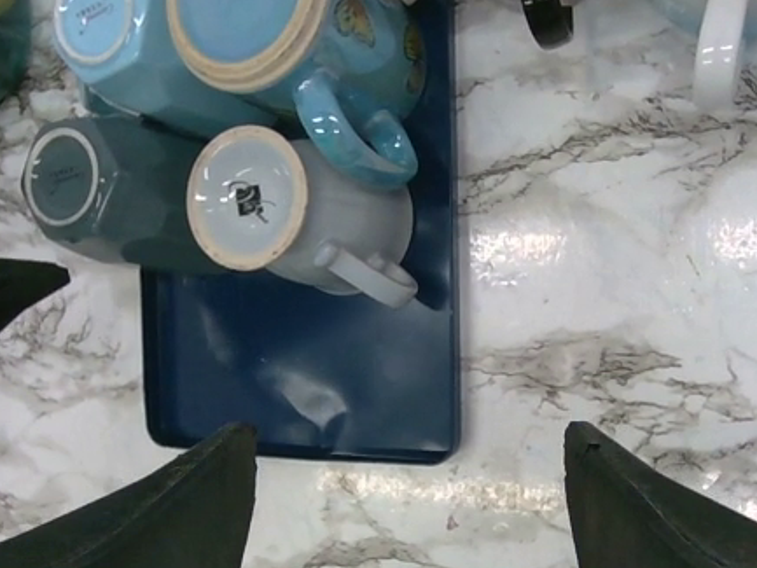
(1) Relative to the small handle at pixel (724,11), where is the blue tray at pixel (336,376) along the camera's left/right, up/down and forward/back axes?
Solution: left by 6.6 inches / down by 5.7 inches / forward by 6.0 inches
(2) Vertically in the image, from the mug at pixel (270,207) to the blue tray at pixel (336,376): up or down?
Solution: down
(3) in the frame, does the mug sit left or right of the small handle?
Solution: left
